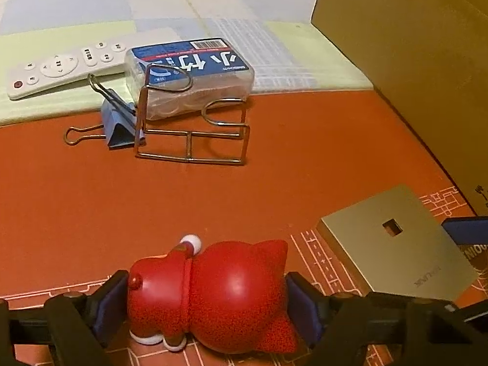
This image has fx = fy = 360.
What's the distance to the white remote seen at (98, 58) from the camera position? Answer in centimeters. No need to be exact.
26 centimeters
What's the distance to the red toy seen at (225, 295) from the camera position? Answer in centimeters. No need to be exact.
12 centimeters
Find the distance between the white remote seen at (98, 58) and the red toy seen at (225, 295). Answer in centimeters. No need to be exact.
22 centimeters
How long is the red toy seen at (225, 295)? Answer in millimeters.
59 millimeters
